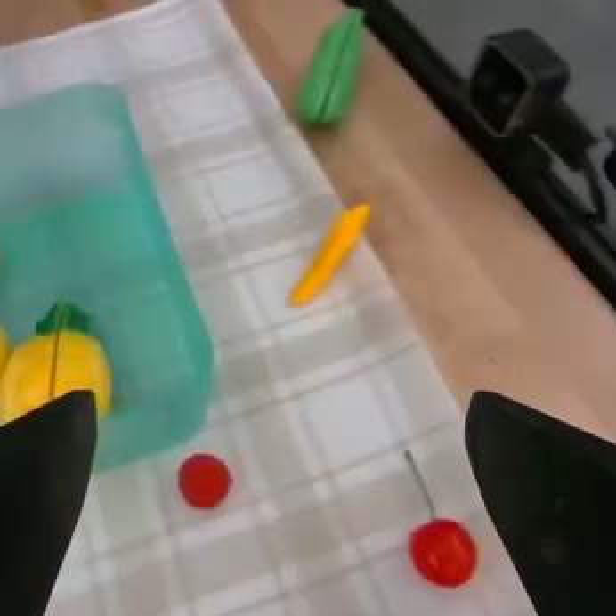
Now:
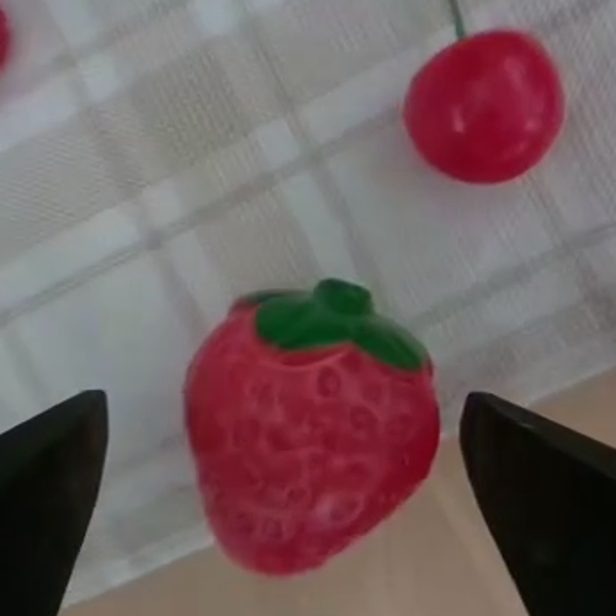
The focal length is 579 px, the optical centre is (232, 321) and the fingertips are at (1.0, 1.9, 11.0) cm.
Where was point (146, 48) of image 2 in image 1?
[290, 500]
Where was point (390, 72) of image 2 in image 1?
[402, 529]
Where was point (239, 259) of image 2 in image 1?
[327, 611]
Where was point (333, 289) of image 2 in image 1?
out of view
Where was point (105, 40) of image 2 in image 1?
[271, 494]
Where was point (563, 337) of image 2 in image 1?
out of view
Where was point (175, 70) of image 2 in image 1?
[303, 512]
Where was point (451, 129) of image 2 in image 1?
[430, 561]
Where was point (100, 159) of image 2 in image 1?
[261, 549]
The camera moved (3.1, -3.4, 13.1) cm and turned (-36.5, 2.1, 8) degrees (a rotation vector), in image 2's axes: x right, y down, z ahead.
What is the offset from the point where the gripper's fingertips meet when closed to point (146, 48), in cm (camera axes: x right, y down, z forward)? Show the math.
In image 1: (290, 500)
Lens distortion: small
Corrected for the turn = (290, 500) rotated by (36.5, -2.1, -8) degrees = (267, 111)
Disparity in x = 267 - 146 = 121 px
Pixels from centre = 267 - 232 = 35 px
Depth = (focal length × move right - pixels from centre × move ahead) / disparity = (579 × 3.1 - 35 × 13.1) / 121 = (1794.9 - 458.5) / 121 = 1336.4 / 121 = 11.0 cm
Right of the camera = (x - centre x) × depth / focal length = (146 - 232) × 11.0 / 579 = -1.6 cm
Down from the camera = (y - centre y) × depth / focal length = (48 - 321) × 11.0 / 579 = -5.2 cm
From the fingertips = (right, down, depth) - fingertips = (-1.6, -5.2, 11.0) - (1.0, 1.9, 11.0) = (-2.6, -7.1, 0.0) cm
Would the fingertips close on that exact spot? no
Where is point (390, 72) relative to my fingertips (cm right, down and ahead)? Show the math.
In image 1: (402, 529)
Lens distortion: too large to triangulate
Estimated depth ≈ 10.7 cm
Right of the camera = (x - centre x) × depth / focal length = (390 - 232) × 10.7 / 579 = 2.9 cm
Down from the camera = (y - centre y) × depth / focal length = (72 - 321) × 10.7 / 579 = -4.6 cm
From the fingertips = (right, down, depth) - fingertips = (2.9, -4.6, 10.7) - (1.0, 1.9, 11.0) = (1.9, -6.5, -0.3) cm
Would the fingertips close on that exact spot? no
